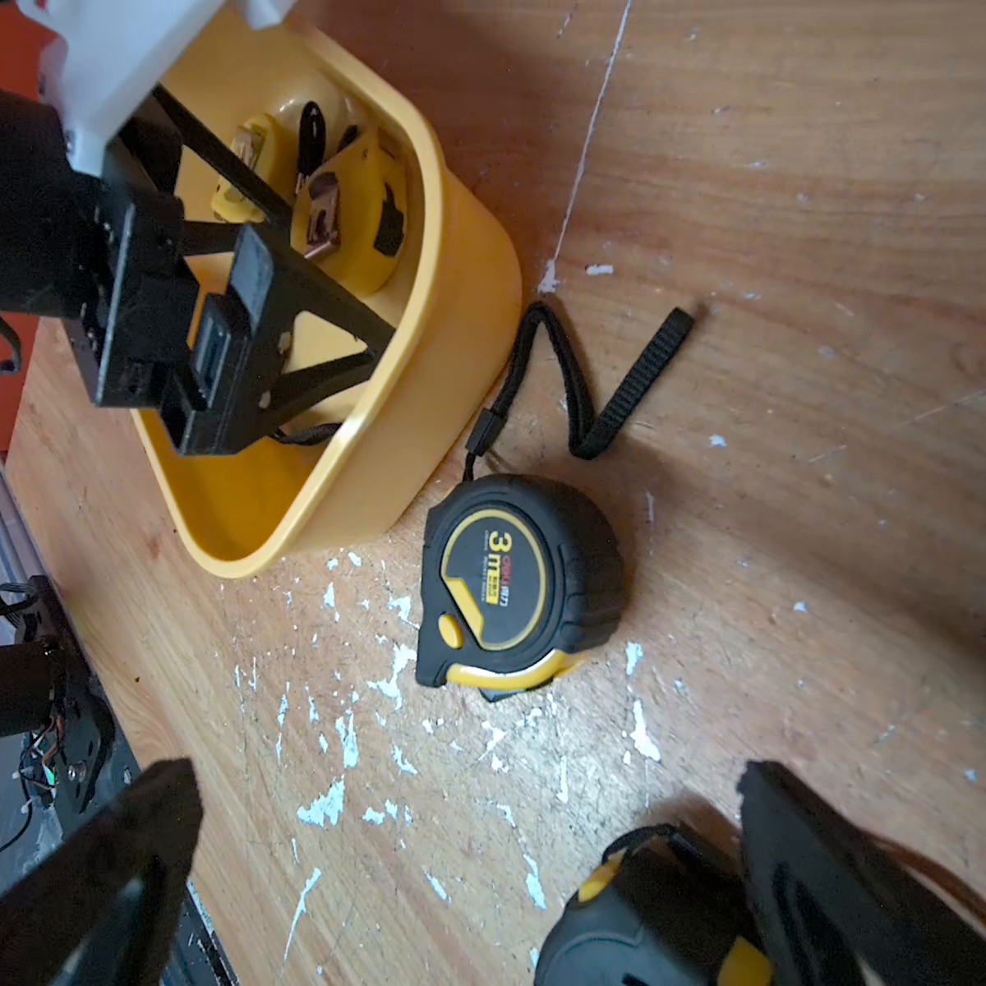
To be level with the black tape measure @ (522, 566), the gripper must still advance 0.07 metres.
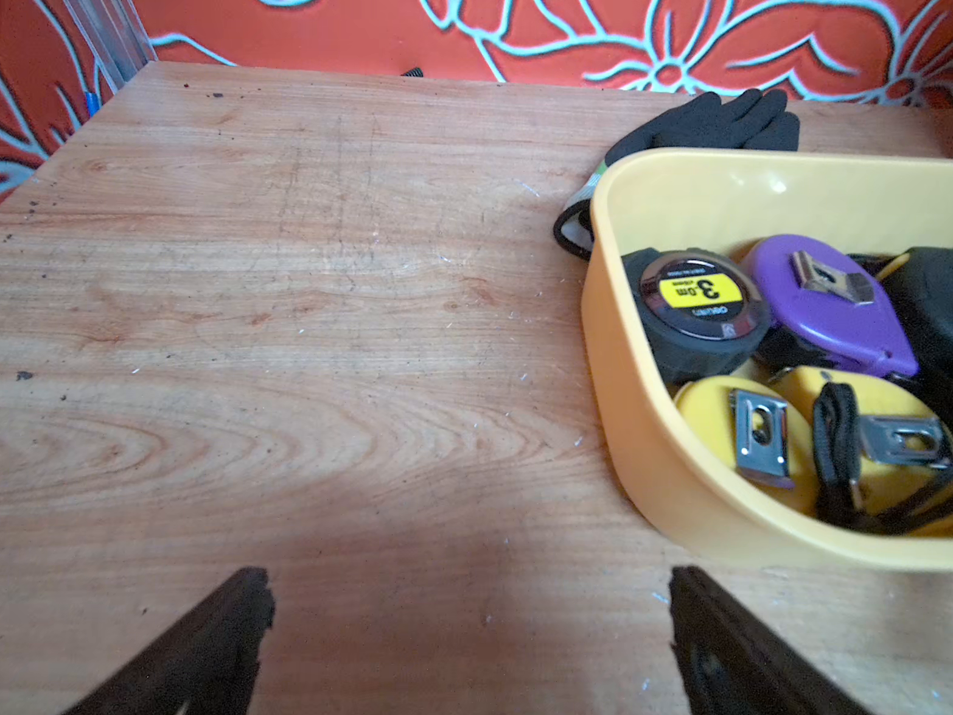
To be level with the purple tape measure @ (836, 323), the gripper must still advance 0.10 metres.
